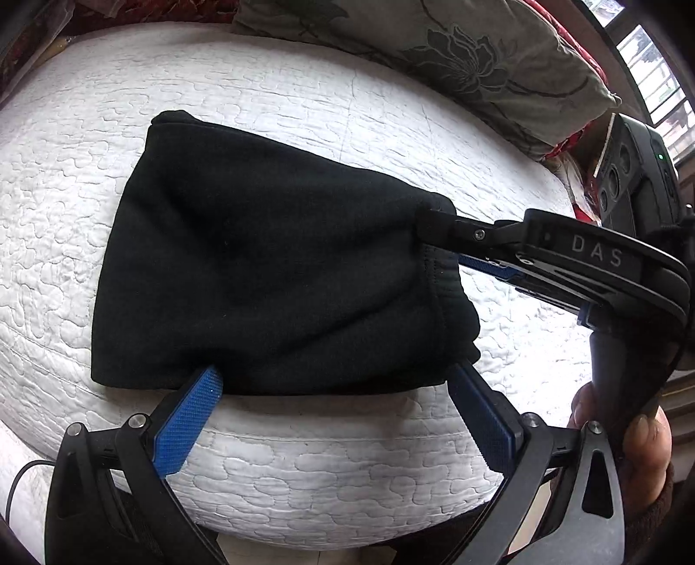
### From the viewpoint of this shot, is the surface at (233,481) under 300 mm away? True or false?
true

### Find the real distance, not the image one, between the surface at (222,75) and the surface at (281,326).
approximately 252 mm

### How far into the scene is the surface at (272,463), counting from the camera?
approximately 127 mm

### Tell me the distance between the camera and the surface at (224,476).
approximately 117 mm

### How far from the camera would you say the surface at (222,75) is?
approximately 186 mm

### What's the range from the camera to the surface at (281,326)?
approximately 109 mm

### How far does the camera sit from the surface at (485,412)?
approximately 74 mm

